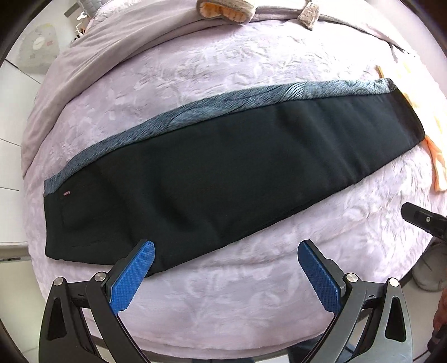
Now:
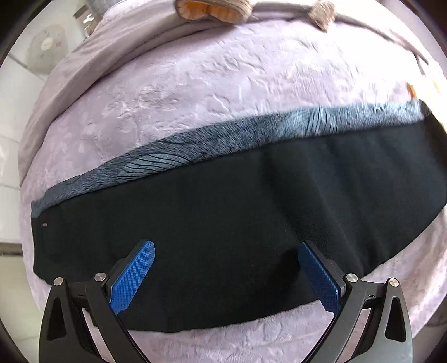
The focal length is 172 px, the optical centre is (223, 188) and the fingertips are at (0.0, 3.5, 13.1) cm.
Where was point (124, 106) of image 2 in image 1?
[160, 80]
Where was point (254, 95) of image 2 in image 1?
[265, 74]
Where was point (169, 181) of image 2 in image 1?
[214, 127]
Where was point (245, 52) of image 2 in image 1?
[255, 45]
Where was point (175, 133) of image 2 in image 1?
[214, 95]
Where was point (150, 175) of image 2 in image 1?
[200, 122]
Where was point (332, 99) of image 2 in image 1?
[317, 78]
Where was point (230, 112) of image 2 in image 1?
[250, 84]
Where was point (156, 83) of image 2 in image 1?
[189, 63]
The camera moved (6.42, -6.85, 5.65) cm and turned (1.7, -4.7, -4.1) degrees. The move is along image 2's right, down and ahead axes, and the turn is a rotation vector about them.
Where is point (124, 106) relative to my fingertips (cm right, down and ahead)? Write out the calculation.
In image 1: (160, 80)
Lens distortion: too large to triangulate
Estimated depth ≈ 19.7 cm
Right of the camera ≈ -14.2 cm
Down from the camera ≈ -11.8 cm
From the fingertips = (right, down, depth) − fingertips = (-14.2, -11.8, 19.7) − (0.0, 3.5, 13.1) = (-14.2, -15.3, 6.6) cm
Between the fingers? no
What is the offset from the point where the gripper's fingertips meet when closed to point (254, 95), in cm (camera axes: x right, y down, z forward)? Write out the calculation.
In image 1: (265, 74)
Lens distortion: too large to triangulate
Estimated depth ≈ 16.1 cm
Right of the camera ≈ 3.3 cm
Down from the camera ≈ -9.9 cm
From the fingertips = (right, down, depth) − fingertips = (3.3, -9.9, 16.1) − (0.0, 3.5, 13.1) = (3.3, -13.4, 3.0) cm
Between the fingers? no
